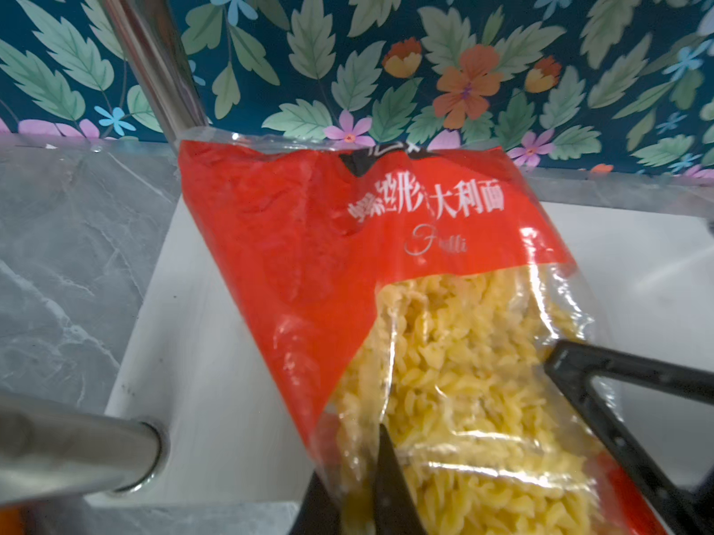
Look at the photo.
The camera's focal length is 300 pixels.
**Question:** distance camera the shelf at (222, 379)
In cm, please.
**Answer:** The shelf at (222, 379) sits about 16 centimetres away.

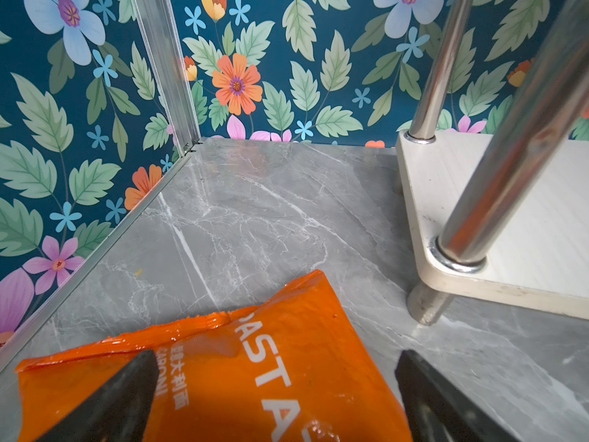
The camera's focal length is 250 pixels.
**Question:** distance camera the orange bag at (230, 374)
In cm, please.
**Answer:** The orange bag at (230, 374) sits about 11 centimetres away.

